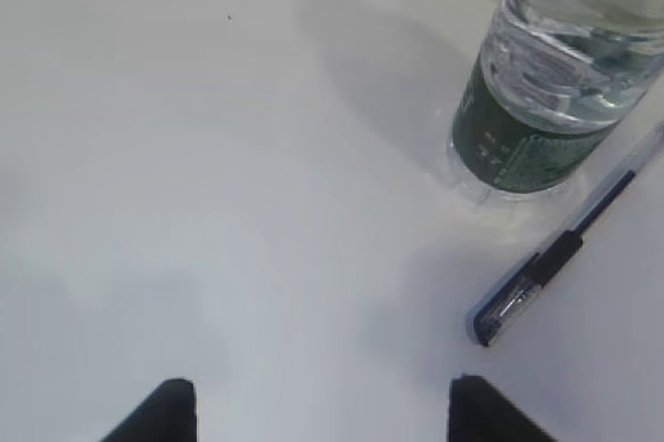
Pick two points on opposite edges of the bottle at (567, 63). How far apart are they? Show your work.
Actual size ≈ 5.6 cm
Edge pixels: (488, 29), (642, 97)
Size in the image = √((642 - 488)² + (97 - 29)²) = 168 px
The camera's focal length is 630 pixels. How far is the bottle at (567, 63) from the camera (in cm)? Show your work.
Distance from the camera = focal length · actual size / size in the image = 630 · 5.6 / 168 = 21.0 cm
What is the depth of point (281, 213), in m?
0.310
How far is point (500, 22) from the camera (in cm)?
21.8
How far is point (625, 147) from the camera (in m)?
0.316
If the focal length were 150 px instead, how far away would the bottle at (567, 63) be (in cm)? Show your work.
Distance from the camera = focal length · actual size / size in the image = 150 · 5.6 / 168 = 5.0 cm
